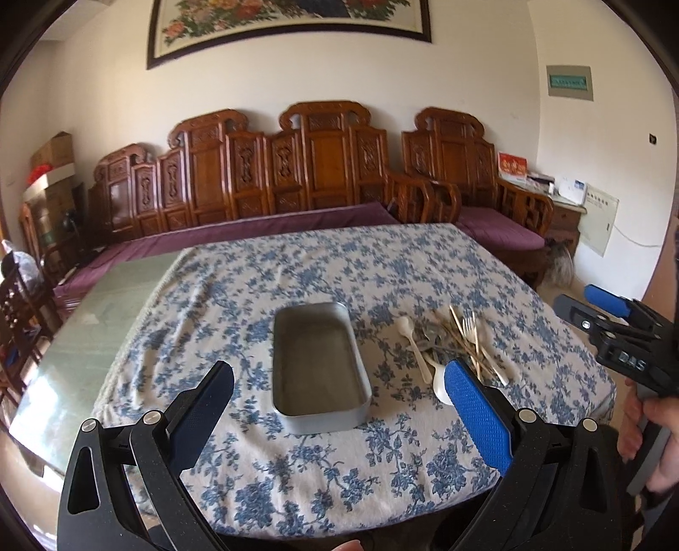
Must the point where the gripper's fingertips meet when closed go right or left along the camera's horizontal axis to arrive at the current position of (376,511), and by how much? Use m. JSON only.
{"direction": "right", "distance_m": 0.042}

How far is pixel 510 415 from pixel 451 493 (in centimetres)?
25.9

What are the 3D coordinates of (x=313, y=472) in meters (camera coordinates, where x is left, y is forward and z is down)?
(0.031, 0.256, 0.221)

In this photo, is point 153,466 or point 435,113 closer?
point 153,466

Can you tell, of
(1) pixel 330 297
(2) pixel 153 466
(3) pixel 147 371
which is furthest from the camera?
(1) pixel 330 297

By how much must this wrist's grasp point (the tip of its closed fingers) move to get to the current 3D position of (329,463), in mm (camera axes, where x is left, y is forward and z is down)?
(11, 136, 178)

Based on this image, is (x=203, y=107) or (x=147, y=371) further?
(x=203, y=107)

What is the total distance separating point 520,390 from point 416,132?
1517mm

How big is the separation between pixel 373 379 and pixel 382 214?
108.0cm

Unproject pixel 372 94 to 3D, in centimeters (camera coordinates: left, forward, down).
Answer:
(-19.8, 123.2, -115.8)

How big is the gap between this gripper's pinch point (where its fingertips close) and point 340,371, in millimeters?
274

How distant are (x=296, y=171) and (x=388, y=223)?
60.8cm

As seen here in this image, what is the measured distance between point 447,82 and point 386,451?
1905 millimetres

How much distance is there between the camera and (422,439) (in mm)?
285

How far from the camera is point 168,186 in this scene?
1263mm

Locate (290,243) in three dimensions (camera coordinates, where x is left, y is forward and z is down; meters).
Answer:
(0.148, 0.785, -0.138)

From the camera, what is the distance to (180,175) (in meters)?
1.255

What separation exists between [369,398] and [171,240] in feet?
4.516

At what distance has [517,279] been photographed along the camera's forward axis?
1.934 ft

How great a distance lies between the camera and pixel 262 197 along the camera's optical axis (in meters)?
1.375

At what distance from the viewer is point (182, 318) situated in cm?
48.9

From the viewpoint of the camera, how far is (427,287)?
574 mm

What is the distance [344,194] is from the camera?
1429mm

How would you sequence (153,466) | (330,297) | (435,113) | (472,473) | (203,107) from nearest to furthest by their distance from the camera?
1. (153,466)
2. (472,473)
3. (330,297)
4. (203,107)
5. (435,113)

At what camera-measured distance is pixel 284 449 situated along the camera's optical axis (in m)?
0.281

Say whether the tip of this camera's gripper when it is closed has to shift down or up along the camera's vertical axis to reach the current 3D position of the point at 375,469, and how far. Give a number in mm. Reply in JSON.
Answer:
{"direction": "down", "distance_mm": 183}

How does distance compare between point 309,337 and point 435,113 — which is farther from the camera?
point 435,113
